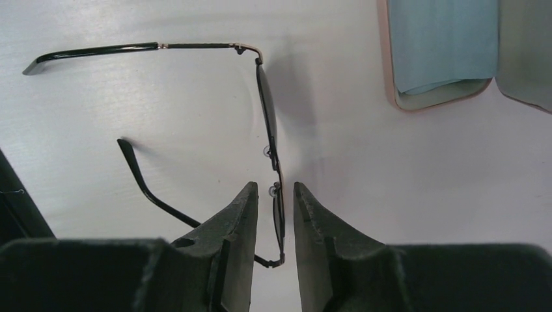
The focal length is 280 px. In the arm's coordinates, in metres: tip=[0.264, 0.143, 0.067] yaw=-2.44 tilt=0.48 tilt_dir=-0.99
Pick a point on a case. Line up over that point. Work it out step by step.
Case: pixel (524, 76)
Spot straight below the gripper: (270, 147)
Error right in the image ≈ 0.142 m
Error up in the image ≈ 0.054 m
Image right, in the arm's axes = (cos(yaw), sin(yaw)) = (cos(-2.44), sin(-2.44)) = (-0.764, -0.645)
Image up, in the arm's axes = (-sin(yaw), cos(yaw)) = (0.645, -0.764)
Move = error right × image right + error up × image up = 0.142 × (-0.764, -0.645) + 0.054 × (0.645, -0.764) = (-0.074, -0.133) m
Goal = tip + move = (0.264, 0.143) + (-0.074, -0.133) = (0.190, 0.010) m
Length of the move = √((-0.074)² + (-0.133)²) = 0.152 m
Lined up already (within 0.02 m)? 0.152 ≥ 0.02, so no
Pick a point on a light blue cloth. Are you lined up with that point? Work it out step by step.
Light blue cloth: pixel (443, 29)
Spot straight below the gripper: (270, 147)
Error right in the image ≈ 0.112 m
Error up in the image ≈ 0.078 m
Image right, in the arm's axes = (cos(yaw), sin(yaw)) = (cos(-2.44), sin(-2.44)) = (-0.764, -0.645)
Image up, in the arm's axes = (-sin(yaw), cos(yaw)) = (0.645, -0.764)
Move = error right × image right + error up × image up = 0.112 × (-0.764, -0.645) + 0.078 × (0.645, -0.764) = (-0.035, -0.132) m
Goal = tip + move = (0.264, 0.143) + (-0.035, -0.132) = (0.229, 0.011) m
Length of the move = √((-0.035)² + (-0.132)²) = 0.137 m
Lined up (within 0.02 m)? 0.137 ≥ 0.02, so no
